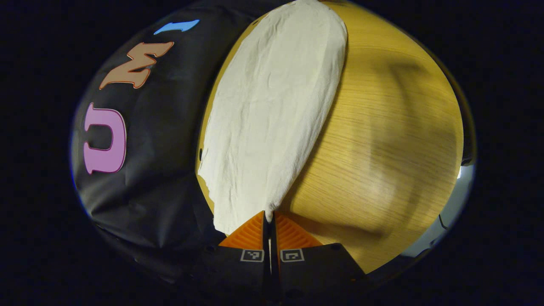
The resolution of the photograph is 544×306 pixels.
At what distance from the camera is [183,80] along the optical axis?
396mm

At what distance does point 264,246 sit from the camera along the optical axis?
0.237 ft

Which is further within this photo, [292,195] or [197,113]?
[197,113]

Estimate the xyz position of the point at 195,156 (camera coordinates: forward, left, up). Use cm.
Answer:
(57.7, 35.7, -0.5)

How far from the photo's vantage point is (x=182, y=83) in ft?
1.301

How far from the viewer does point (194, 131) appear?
53.0 centimetres

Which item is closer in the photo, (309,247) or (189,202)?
(309,247)

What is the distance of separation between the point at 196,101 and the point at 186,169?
351 mm

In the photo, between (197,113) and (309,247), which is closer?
(309,247)

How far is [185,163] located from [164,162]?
0.112 meters

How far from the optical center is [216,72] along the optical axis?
489 mm

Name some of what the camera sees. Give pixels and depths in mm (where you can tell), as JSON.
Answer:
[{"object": "wooden table", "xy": [382, 140]}, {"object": "black cloth wall", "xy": [157, 140], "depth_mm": 398}]

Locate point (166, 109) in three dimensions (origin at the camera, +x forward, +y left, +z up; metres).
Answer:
(0.393, 0.413, 0.206)

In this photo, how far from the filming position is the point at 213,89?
0.514 metres

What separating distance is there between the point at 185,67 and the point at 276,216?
2.185ft

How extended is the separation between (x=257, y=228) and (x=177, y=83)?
0.619 metres

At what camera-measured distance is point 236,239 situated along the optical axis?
0.257ft

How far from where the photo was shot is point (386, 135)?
0.224 ft
